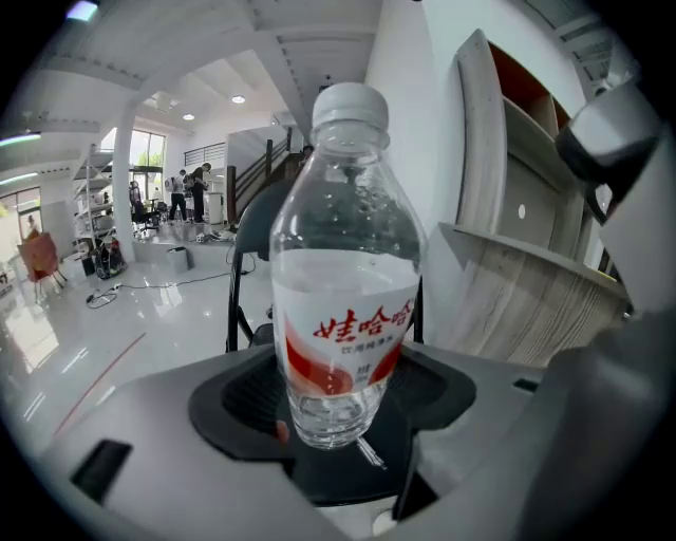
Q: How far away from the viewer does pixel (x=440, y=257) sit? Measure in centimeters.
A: 41
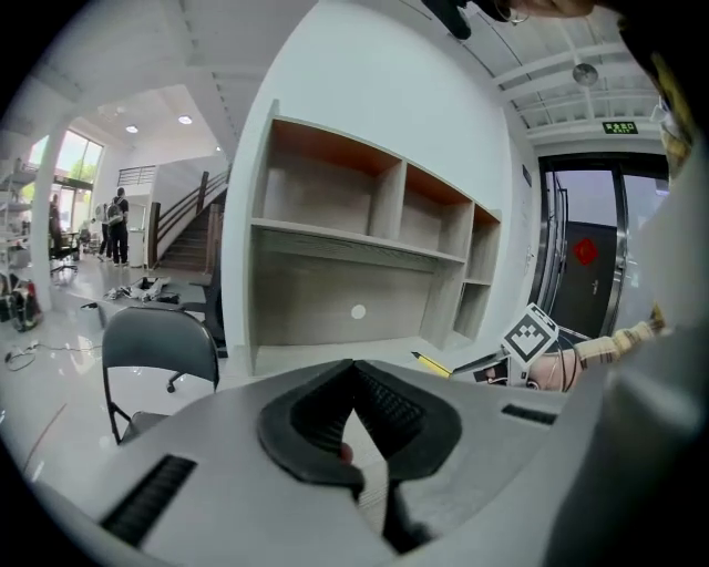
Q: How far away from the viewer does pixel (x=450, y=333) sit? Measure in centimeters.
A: 72
